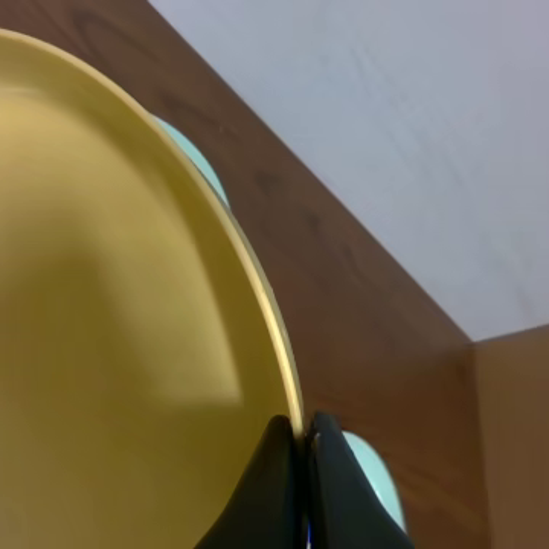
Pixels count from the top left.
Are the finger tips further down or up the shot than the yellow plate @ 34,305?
down
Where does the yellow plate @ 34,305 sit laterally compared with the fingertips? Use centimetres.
left 6.5
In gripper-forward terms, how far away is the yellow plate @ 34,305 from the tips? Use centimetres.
3.9
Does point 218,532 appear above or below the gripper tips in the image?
below
